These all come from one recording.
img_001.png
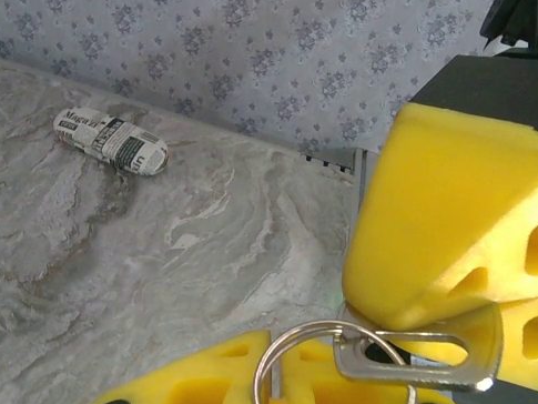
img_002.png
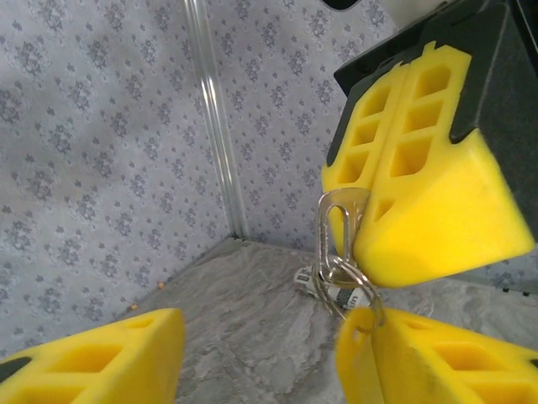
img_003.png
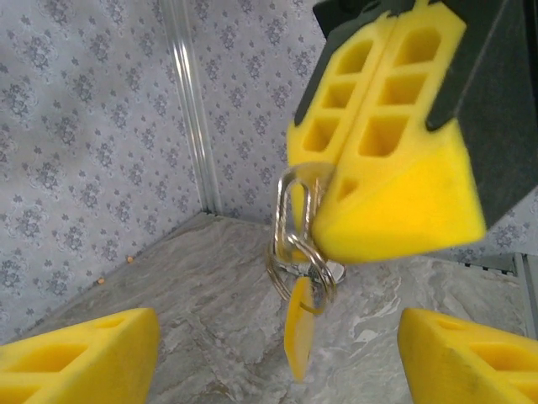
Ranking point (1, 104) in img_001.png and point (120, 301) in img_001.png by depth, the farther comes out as point (1, 104) in img_001.png.
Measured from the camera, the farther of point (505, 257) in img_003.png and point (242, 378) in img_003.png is point (505, 257) in img_003.png.
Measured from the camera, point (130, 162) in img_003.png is 28.4 inches away.
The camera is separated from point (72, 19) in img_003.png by 22.7 inches.
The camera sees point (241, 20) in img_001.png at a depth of 25.5 inches.
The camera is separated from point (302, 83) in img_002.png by 27.9 inches.
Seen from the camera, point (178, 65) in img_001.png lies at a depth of 28.3 inches.
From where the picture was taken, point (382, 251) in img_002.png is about 3.1 inches away.
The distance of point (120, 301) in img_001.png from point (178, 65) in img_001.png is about 16.7 inches.
